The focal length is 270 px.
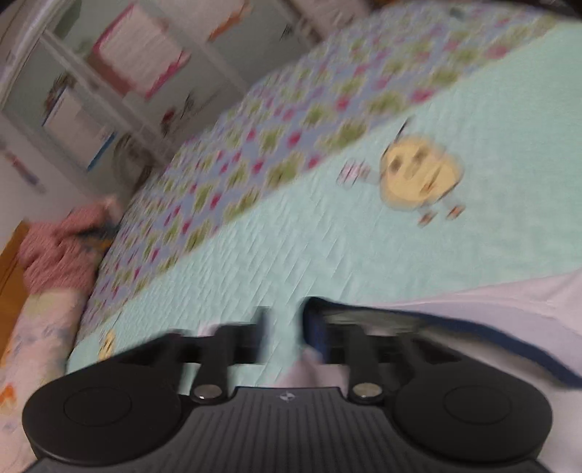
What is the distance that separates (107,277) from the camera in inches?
28.20

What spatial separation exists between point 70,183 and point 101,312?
5.921 feet

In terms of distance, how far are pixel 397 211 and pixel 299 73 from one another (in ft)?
2.107

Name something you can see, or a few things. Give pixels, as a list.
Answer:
- navy-edged cloth (455, 320)

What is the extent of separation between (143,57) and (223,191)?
1604 millimetres

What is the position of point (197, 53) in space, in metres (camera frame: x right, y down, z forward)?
(-0.564, -1.230, 1.328)

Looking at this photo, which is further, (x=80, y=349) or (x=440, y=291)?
(x=80, y=349)

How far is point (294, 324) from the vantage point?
21.9cm

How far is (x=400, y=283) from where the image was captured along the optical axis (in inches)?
7.10

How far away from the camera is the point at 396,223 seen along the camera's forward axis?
8.28 inches

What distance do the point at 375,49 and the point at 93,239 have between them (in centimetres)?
114.0

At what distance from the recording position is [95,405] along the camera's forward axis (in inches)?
1.75

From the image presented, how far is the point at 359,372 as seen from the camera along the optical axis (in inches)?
2.73

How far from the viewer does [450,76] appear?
0.267m

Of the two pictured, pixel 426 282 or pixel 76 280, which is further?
pixel 76 280

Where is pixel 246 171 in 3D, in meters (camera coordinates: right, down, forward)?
(-0.070, -0.131, 0.453)

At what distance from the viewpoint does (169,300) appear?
0.370 m

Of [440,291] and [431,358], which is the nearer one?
[431,358]
